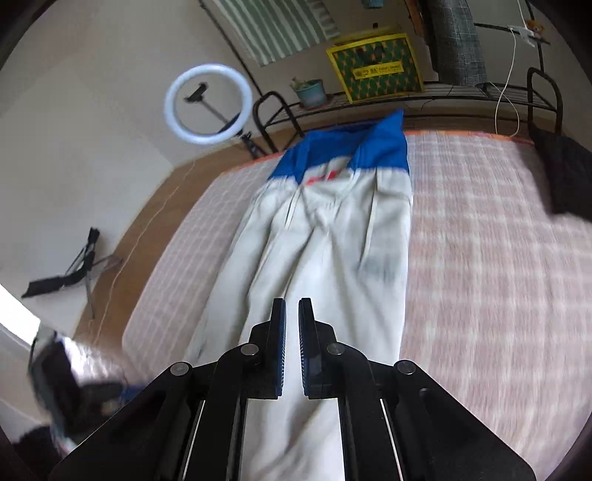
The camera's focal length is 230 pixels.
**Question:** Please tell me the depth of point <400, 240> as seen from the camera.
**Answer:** 25 cm from the camera.

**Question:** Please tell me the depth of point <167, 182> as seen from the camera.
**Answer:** 223 cm from the camera.

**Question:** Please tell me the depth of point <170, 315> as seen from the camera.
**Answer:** 42 cm from the camera.

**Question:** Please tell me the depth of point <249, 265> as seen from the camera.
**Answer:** 33 cm from the camera.

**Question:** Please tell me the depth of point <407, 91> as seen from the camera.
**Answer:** 66 cm from the camera.

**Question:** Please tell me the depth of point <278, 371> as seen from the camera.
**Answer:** 7 cm from the camera.

